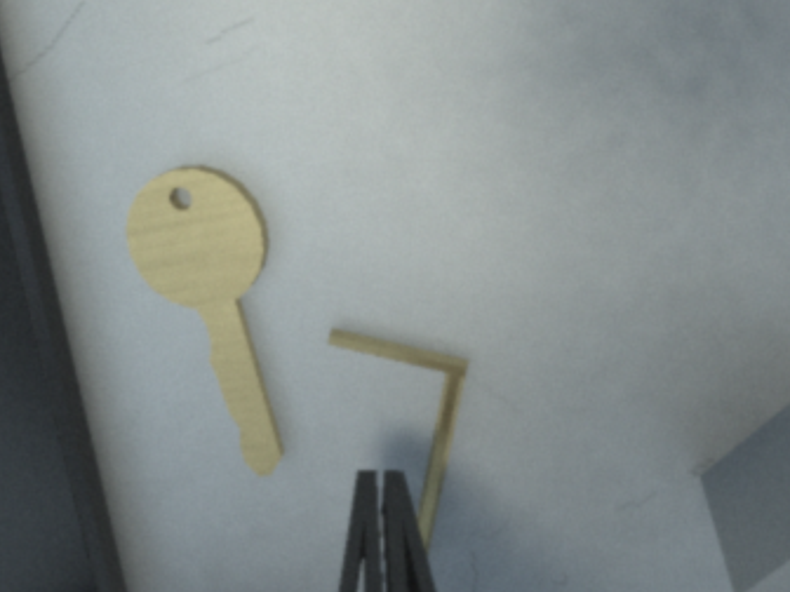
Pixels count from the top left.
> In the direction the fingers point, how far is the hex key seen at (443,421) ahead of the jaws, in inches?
~0.4 in
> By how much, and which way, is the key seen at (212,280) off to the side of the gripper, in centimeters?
Left: 2.7 cm
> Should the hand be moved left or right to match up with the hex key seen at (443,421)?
Right
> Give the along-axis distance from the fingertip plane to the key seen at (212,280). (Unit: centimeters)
~2.6 cm
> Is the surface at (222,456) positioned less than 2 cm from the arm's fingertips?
No
